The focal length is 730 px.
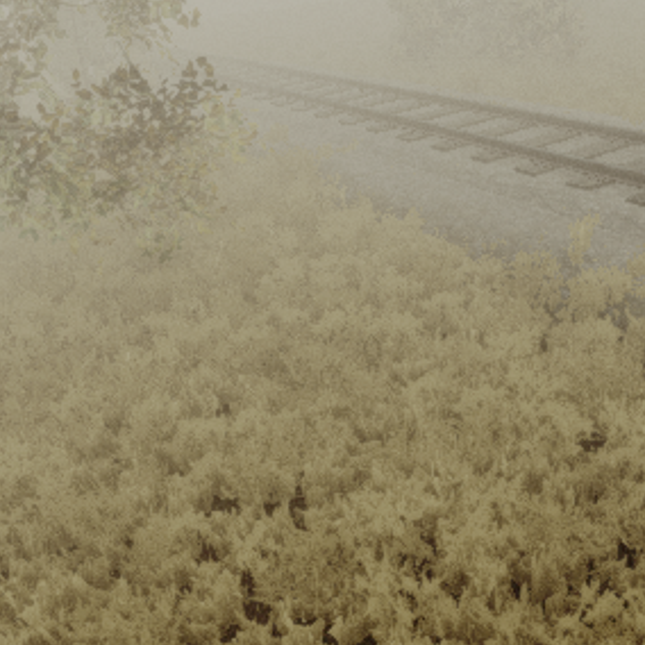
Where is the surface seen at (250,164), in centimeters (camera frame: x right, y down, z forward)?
(-137, -294, 1423)

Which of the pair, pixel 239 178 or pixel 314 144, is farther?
pixel 314 144

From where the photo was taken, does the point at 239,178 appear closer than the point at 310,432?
No

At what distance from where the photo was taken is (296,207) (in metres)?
11.8

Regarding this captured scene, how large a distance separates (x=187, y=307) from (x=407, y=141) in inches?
241

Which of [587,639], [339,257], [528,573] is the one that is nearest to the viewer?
[587,639]

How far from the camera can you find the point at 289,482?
5.91 metres

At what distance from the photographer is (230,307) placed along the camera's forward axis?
8621 mm

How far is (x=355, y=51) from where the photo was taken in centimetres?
2535

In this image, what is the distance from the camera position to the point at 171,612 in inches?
187

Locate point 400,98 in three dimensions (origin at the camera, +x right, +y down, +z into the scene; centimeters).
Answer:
(173, -486, 1668)

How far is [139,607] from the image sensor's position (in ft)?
15.4

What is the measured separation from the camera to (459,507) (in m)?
5.51

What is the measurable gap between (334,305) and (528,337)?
7.35 ft

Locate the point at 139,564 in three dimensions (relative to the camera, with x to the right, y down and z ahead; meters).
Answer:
(-1.40, 1.87, 5.40)

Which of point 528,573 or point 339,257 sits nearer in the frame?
point 528,573

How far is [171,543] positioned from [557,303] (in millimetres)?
5198

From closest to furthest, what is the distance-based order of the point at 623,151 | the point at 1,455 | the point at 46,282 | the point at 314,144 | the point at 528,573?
the point at 528,573
the point at 1,455
the point at 46,282
the point at 623,151
the point at 314,144

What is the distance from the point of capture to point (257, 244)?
10.7 m

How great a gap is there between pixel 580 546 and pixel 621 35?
19638mm

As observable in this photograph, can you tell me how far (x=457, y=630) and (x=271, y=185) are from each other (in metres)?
10.1

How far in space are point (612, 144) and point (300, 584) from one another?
30.9 feet
